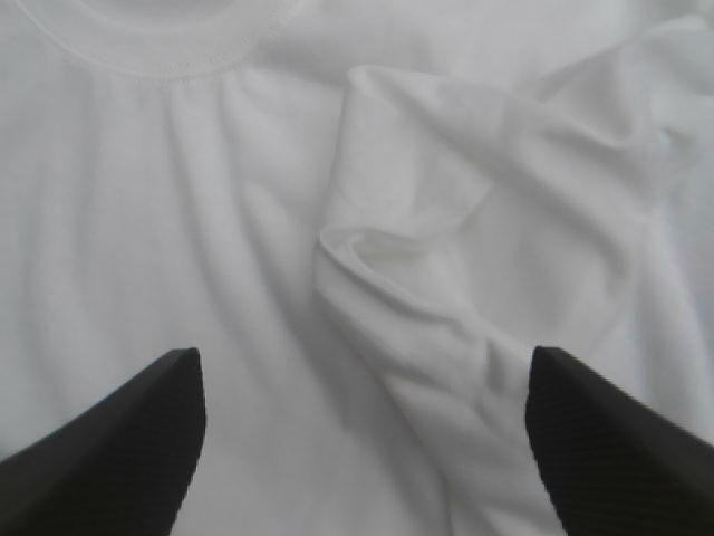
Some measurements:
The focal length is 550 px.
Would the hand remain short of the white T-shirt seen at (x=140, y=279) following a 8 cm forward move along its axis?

yes

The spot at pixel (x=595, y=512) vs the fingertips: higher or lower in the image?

lower

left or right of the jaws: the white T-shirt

left

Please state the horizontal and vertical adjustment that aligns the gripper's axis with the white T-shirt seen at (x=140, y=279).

left 9.9 cm, down 3.0 cm

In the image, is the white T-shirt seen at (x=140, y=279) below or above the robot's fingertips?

above

